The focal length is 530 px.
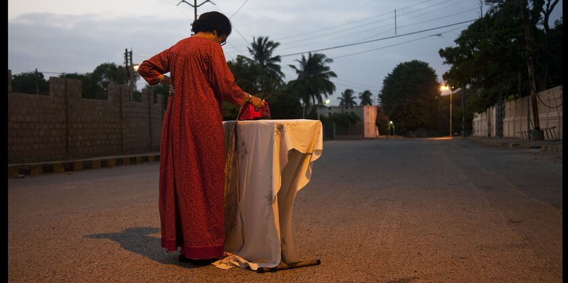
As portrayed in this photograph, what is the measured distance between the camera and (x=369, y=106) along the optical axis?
7675 centimetres

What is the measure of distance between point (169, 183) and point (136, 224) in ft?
6.33

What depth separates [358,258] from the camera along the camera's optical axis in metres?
3.61

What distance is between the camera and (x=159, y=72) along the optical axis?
3.67m

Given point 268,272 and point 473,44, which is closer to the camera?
point 268,272

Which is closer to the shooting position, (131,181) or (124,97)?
(131,181)

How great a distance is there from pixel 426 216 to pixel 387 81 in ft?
239

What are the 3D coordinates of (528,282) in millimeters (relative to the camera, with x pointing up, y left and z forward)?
(-807, -1396, 3018)

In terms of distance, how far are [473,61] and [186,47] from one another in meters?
28.9

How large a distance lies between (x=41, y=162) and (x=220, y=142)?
12152 millimetres

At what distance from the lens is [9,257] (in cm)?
379

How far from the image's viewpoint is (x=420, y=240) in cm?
418

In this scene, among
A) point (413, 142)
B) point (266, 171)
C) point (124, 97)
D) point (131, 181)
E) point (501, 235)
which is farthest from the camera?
point (413, 142)

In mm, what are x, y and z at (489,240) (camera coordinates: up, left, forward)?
(-780, -1613, 4156)

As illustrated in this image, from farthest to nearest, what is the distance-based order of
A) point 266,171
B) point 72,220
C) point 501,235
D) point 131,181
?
point 131,181, point 72,220, point 501,235, point 266,171

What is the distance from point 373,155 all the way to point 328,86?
39.6m

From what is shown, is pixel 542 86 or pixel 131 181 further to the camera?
pixel 542 86

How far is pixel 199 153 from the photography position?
3.38 meters

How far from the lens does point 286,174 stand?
3.39 meters

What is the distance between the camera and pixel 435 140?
43344mm

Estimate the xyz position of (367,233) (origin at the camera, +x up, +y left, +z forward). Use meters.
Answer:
(-0.79, -0.71, 4.50)

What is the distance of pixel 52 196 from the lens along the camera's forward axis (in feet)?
26.0

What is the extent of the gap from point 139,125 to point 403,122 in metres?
55.5
